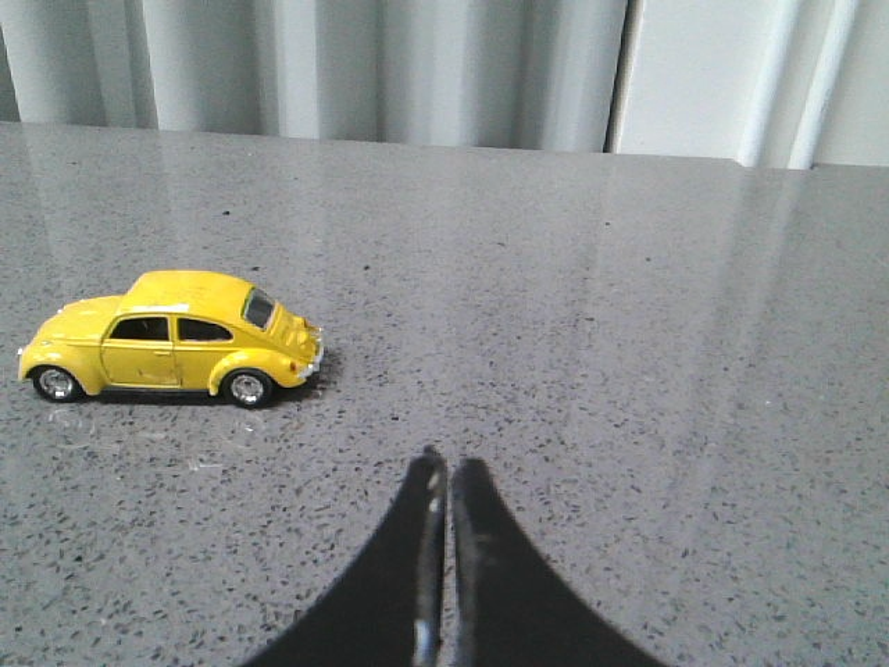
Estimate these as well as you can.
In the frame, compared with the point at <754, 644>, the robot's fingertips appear higher.
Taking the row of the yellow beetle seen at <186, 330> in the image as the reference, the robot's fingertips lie below it.
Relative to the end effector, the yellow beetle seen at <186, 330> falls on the left.
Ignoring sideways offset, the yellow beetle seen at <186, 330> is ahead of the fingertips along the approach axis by 133 mm.
